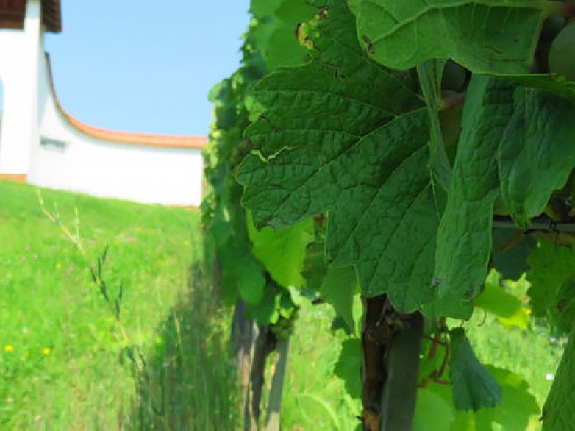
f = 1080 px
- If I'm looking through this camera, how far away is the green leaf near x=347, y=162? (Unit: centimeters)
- Approx. 39.6cm
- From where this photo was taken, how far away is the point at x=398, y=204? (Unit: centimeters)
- Approx. 39.5cm
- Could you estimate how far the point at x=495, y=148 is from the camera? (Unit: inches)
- Approx. 15.0in
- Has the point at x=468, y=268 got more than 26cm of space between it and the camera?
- Yes
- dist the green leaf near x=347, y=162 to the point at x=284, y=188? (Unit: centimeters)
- Approx. 2.5cm
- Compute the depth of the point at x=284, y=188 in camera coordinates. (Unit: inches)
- Approx. 15.5in
